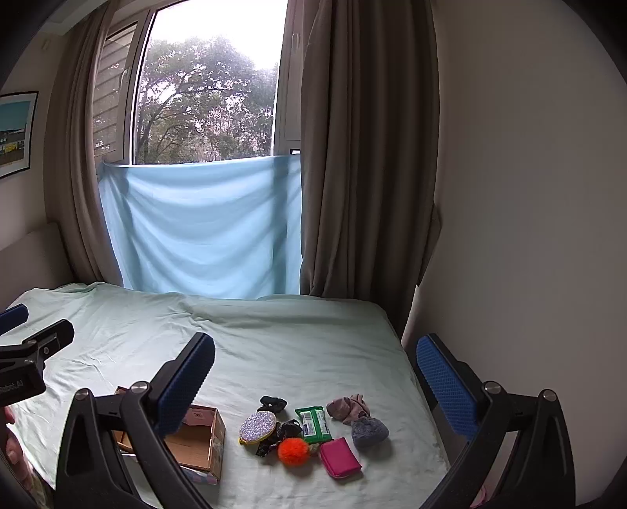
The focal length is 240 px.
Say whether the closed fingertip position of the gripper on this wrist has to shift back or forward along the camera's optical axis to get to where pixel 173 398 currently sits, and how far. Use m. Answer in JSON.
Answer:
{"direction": "back", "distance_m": 0.061}

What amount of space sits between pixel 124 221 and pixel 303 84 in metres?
1.16

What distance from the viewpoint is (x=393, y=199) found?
88.9cm

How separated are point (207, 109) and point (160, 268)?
2.863 ft

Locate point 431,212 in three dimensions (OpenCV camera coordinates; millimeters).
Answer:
(462, -209, 860)

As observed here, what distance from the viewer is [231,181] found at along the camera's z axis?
100.4 cm

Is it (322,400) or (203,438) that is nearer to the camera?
(203,438)

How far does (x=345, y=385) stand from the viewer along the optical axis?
62.6 cm

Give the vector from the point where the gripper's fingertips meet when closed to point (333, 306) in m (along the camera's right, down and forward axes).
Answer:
(0.070, 0.127, 0.796)

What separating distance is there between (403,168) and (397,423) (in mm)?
844

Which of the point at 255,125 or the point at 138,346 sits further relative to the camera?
the point at 255,125

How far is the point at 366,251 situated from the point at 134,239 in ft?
4.08

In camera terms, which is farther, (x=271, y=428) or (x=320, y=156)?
(x=320, y=156)

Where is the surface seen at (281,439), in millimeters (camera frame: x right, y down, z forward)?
(-77, 395, 434)

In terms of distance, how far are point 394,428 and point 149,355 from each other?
78.7cm

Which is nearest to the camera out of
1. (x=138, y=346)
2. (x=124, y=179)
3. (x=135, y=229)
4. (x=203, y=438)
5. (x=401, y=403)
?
(x=203, y=438)

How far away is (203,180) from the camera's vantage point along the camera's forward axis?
3.249 ft

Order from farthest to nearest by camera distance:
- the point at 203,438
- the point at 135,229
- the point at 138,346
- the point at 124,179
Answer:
the point at 135,229 → the point at 124,179 → the point at 138,346 → the point at 203,438

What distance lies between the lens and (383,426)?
17.35 inches

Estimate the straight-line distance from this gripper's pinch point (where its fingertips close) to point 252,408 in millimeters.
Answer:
560

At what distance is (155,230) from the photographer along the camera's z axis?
1060 mm

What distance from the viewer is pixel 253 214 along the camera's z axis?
107.3 cm

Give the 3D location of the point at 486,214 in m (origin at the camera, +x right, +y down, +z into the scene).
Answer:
(0.518, -0.153, 0.579)

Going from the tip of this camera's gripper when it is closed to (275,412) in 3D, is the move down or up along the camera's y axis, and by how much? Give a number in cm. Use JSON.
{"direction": "down", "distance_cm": 33.4}

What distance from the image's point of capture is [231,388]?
59.0 centimetres

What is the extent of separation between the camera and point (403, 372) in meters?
0.66

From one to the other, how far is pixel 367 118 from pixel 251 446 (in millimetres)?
1057
